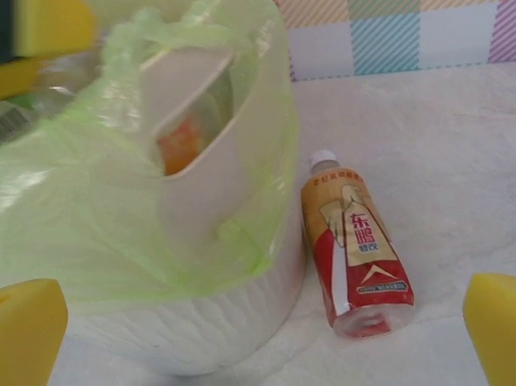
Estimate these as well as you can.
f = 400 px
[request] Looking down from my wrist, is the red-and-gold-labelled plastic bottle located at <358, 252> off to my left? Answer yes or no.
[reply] no
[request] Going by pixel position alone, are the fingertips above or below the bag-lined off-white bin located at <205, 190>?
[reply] below
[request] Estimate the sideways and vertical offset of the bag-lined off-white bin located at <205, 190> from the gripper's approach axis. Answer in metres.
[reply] 0.026 m to the left; 0.032 m down
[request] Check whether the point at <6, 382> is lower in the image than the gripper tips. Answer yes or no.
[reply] yes
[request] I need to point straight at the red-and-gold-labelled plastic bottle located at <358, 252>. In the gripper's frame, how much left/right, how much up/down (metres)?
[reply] 0.081 m to the right; 0.149 m down
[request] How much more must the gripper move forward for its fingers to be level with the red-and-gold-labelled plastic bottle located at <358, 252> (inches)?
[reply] 7.3 in
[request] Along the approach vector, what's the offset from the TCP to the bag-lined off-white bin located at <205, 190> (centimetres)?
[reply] 9.5 cm
